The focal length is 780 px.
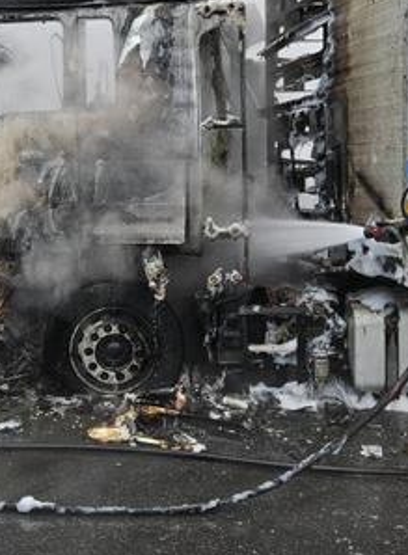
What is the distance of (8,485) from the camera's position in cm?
407

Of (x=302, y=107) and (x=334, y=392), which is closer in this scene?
(x=334, y=392)

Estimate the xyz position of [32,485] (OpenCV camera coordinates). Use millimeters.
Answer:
(-912, 1104, 4085)

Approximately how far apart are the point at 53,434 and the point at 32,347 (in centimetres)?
78

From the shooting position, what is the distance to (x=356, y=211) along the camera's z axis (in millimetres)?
5602

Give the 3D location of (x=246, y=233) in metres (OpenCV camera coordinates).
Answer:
(0.27, -0.29, 5.11)

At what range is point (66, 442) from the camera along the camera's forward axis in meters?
4.68

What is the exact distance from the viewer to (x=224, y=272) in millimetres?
5252

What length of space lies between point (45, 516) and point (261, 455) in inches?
53.5

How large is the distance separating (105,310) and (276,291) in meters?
1.37

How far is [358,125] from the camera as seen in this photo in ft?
18.1

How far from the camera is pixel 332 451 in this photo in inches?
171

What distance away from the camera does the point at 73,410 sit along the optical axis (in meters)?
5.20

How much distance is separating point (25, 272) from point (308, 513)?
8.16 ft

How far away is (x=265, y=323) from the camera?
5685mm

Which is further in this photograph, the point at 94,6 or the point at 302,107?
the point at 302,107

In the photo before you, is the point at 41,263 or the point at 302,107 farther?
the point at 302,107

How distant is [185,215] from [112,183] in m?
0.52

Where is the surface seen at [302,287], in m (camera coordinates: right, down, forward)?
(0.74, 0.08, 5.96)

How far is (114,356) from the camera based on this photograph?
5.35m

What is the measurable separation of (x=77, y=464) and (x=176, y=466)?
0.56 metres
